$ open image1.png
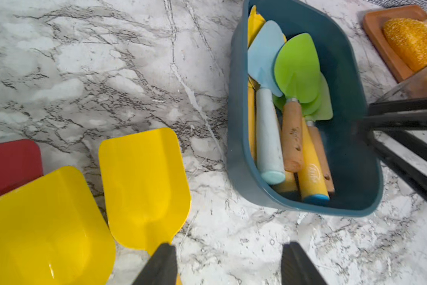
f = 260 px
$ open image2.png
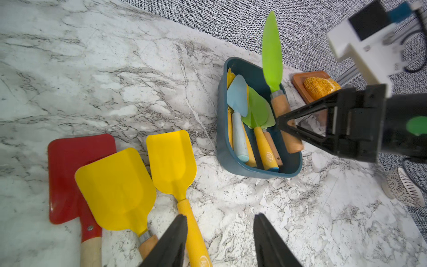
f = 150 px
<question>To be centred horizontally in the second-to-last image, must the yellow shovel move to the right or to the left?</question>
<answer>right</answer>
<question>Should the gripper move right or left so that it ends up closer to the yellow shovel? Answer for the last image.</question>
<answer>left</answer>
